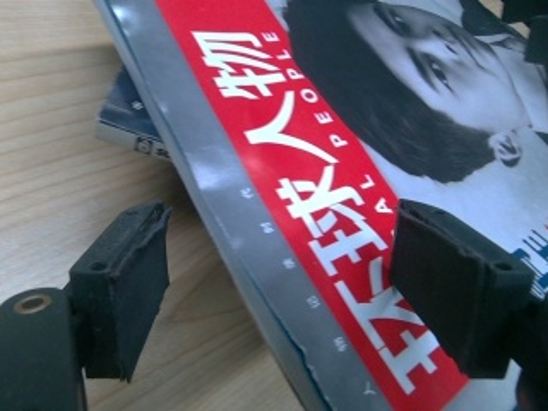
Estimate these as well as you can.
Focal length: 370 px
**Need depth of the spot at pixel (423, 391) from the camera. Reply in plain English.**
The camera depth at the spot at pixel (423, 391) is 10.0cm.

**Need depth of the spot at pixel (321, 357) from the camera. Reply in plain English.**
The camera depth at the spot at pixel (321, 357) is 9.1cm.

**Need depth of the spot at pixel (19, 160) from the camera. Reply in plain English.**
The camera depth at the spot at pixel (19, 160) is 13.7cm.

**Need depth of the spot at pixel (476, 353) from the camera. Reply in plain English.**
The camera depth at the spot at pixel (476, 353) is 7.2cm.

